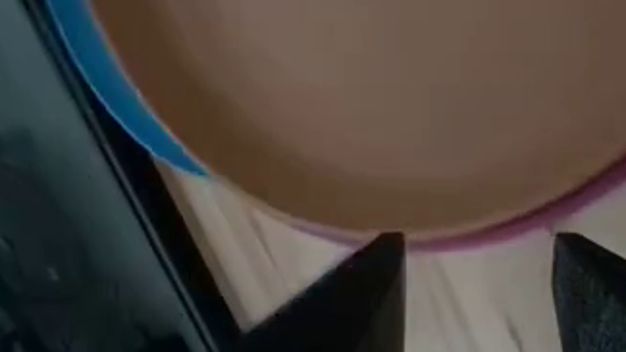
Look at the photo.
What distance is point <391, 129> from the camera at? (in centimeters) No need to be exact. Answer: 18 cm
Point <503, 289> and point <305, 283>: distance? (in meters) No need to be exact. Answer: 0.12 m
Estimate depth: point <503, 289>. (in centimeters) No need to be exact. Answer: 25 cm
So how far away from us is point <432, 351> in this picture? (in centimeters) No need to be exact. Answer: 29 cm
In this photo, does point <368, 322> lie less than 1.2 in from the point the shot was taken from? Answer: no
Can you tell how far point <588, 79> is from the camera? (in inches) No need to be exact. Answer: 5 in
